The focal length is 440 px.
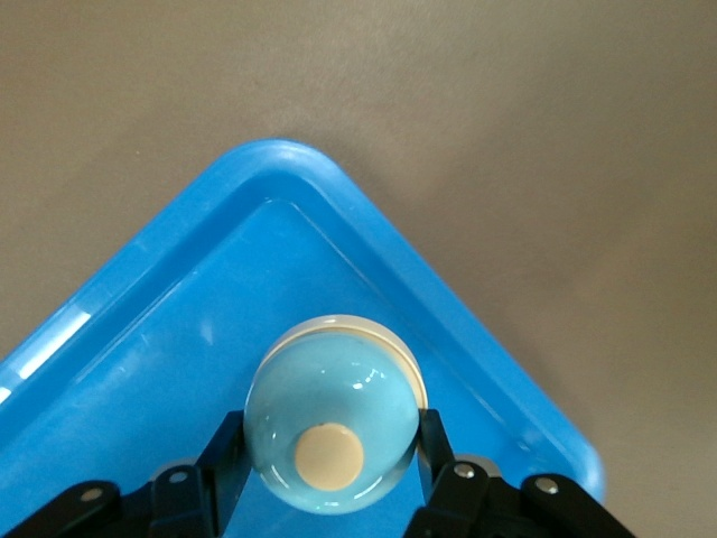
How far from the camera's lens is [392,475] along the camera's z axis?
0.134 metres

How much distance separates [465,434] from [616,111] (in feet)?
0.651

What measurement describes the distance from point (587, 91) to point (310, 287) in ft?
0.600

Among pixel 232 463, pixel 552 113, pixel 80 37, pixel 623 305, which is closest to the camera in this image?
pixel 232 463

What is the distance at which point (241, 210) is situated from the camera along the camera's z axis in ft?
0.638

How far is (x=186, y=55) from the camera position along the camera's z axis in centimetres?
19.5

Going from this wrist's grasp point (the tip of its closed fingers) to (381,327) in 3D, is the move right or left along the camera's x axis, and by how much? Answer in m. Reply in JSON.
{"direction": "right", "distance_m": 0.018}

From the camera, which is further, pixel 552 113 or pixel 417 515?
pixel 552 113

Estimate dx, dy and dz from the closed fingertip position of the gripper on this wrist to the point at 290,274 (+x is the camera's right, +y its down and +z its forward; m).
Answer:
(-0.024, -0.058, 0.049)

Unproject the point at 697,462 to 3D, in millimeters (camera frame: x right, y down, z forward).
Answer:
(218, 124, 279)

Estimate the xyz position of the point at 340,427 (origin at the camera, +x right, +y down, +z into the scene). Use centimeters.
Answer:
(-0.6, 4.4, 12.2)

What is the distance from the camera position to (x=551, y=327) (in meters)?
0.246

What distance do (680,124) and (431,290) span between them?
7.30 inches

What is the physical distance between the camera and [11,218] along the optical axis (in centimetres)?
19.0

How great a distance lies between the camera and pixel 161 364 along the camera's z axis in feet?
0.678

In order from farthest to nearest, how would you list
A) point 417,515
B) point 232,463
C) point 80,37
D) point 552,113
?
point 552,113 > point 80,37 > point 232,463 > point 417,515

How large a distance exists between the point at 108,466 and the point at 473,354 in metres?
0.184

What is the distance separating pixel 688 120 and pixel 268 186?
24.2cm

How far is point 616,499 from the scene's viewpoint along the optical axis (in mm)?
270

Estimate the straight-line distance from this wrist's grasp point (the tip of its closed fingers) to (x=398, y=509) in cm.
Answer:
10.9

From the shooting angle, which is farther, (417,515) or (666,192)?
(666,192)

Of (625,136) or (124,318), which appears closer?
(124,318)

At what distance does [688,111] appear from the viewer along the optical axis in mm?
247

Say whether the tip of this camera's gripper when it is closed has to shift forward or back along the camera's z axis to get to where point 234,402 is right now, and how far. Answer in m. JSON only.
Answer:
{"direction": "forward", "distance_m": 0.052}

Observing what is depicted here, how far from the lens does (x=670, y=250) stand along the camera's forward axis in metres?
0.256

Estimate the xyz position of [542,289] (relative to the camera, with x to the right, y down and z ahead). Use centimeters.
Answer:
(10.2, 1.1, 24.2)

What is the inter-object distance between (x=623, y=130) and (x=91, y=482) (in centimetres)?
28.4
